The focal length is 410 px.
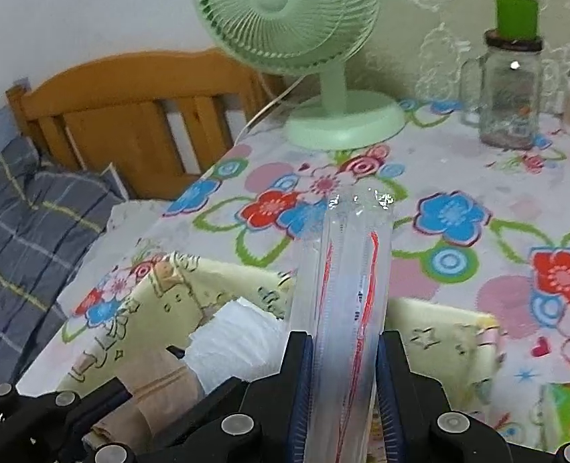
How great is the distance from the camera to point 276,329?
155mm

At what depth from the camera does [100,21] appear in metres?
0.777

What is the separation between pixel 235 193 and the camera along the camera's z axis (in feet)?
1.600

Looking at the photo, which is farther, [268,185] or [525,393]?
[268,185]

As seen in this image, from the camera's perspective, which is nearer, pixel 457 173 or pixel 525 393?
pixel 525 393

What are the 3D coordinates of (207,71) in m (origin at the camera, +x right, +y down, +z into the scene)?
(-0.147, -0.291, 0.710)

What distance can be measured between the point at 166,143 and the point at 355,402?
0.867 meters

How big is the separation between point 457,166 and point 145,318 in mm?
372

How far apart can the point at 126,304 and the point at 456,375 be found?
186mm

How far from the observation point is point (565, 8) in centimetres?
41.0

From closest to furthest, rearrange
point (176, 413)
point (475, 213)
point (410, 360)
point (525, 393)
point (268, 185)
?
point (176, 413), point (410, 360), point (525, 393), point (475, 213), point (268, 185)

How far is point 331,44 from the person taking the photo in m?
0.415

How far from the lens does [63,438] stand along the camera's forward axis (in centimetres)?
9.8

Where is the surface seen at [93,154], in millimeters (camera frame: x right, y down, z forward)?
(-533, -210, 1040)

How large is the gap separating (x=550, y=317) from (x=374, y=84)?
1.585 ft

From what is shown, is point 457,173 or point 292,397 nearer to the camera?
point 292,397

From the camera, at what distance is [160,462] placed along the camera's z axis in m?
0.072

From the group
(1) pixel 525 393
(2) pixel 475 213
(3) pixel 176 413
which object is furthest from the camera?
(2) pixel 475 213

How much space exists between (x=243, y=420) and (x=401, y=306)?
0.124m

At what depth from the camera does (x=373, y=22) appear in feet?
1.286

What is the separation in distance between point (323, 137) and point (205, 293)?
33.1cm

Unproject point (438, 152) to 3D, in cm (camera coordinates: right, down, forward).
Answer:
(18.5, -9.8, 47.4)

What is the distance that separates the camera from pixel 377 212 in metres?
0.141
